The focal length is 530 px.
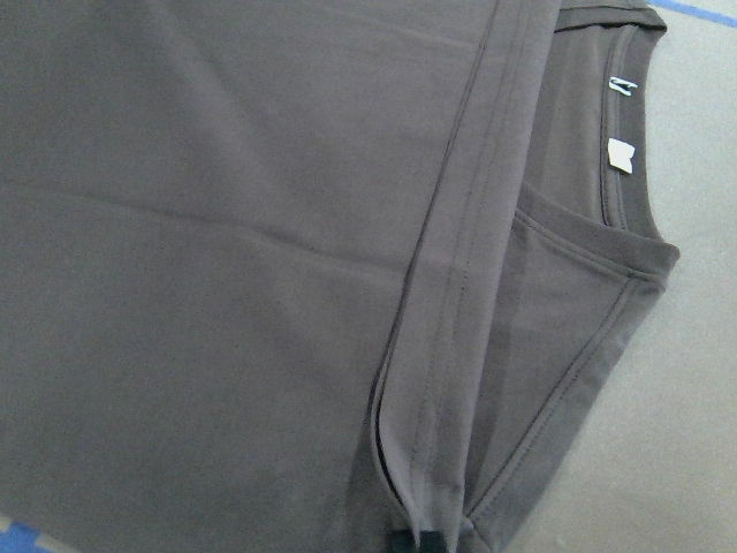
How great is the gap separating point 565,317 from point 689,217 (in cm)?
9.2

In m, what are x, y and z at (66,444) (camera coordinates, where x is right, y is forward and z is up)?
(-0.101, 0.177, -0.056)

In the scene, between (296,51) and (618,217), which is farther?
(296,51)

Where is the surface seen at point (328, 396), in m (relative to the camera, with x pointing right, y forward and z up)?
(-0.015, 0.192, -0.044)

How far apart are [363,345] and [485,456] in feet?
0.194

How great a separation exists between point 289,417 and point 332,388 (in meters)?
0.018

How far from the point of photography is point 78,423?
0.181m

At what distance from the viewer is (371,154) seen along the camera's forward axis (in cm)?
25.4

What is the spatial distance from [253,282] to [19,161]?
0.393 ft

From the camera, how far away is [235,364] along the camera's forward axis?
196 mm

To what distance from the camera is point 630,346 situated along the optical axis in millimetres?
216

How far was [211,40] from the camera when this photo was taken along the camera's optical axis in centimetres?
28.2

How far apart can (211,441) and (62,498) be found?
0.157ft

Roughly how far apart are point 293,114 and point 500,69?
11.9 centimetres

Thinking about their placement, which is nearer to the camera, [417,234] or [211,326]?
[211,326]

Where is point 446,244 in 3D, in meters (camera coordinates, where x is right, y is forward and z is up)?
(0.032, 0.226, 0.013)

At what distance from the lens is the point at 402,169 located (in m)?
0.251

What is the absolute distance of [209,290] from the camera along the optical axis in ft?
0.687

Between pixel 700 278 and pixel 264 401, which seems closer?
pixel 264 401

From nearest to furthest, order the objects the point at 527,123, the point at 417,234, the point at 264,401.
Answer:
the point at 264,401, the point at 417,234, the point at 527,123

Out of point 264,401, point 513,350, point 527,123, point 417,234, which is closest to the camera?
point 264,401

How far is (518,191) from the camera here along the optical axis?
0.801 feet

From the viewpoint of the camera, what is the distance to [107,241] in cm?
21.6
